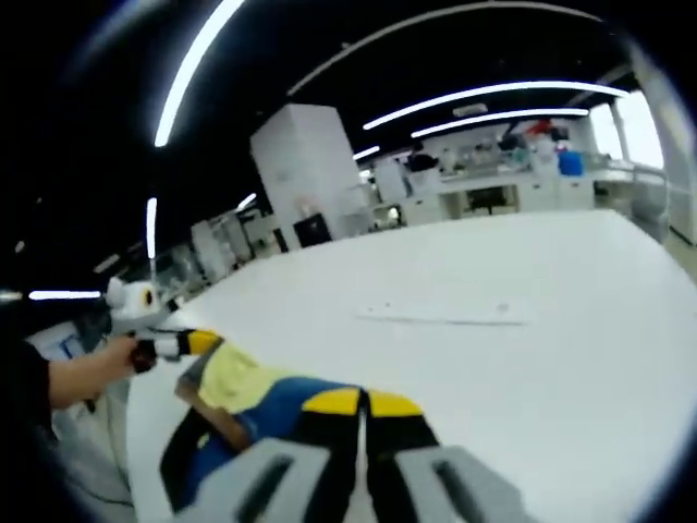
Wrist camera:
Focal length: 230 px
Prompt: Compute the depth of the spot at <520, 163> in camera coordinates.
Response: 377.7 cm from the camera.

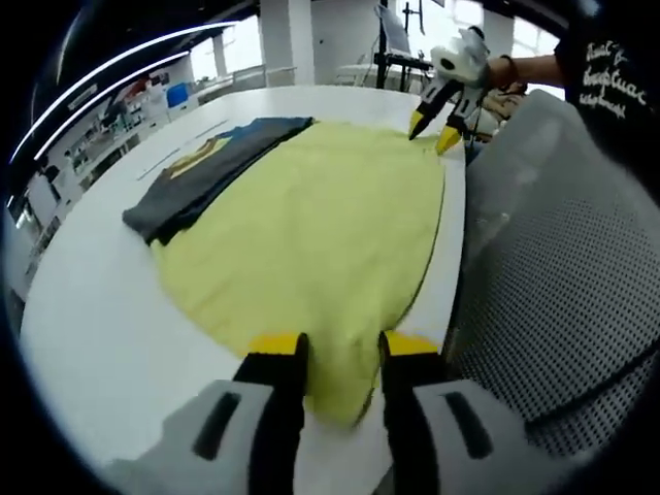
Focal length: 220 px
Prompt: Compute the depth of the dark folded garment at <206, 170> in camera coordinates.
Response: 26.3 cm from the camera.

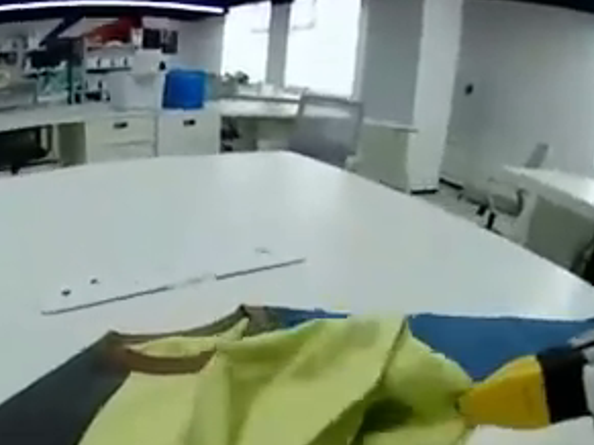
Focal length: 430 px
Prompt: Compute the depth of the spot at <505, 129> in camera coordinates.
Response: 461.4 cm from the camera.

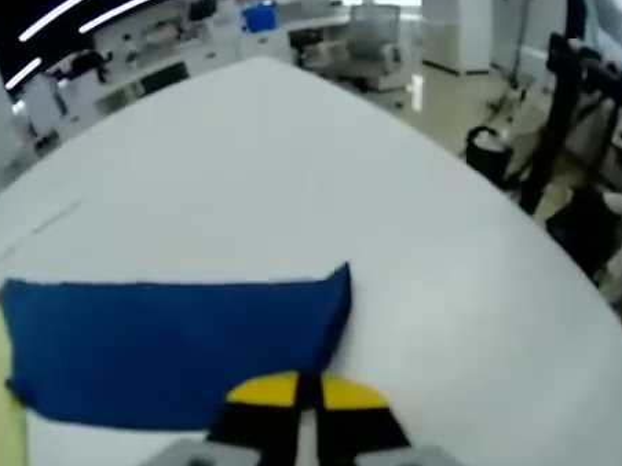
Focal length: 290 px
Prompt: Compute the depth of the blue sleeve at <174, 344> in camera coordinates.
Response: 15.8 cm from the camera.

